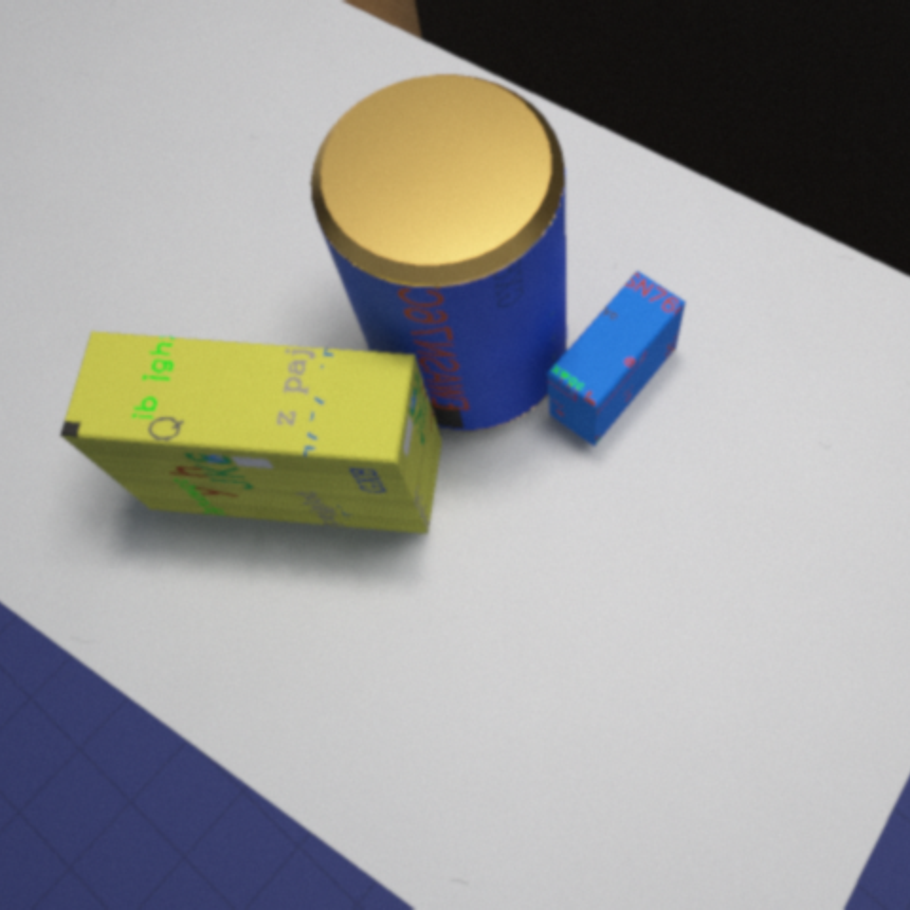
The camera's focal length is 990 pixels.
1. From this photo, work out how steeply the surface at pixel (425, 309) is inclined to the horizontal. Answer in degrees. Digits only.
90
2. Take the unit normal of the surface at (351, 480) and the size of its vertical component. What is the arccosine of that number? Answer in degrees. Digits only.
90
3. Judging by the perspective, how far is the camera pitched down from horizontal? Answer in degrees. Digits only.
67
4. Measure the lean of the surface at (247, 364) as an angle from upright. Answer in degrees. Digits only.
90
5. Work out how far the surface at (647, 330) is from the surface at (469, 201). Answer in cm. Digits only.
9
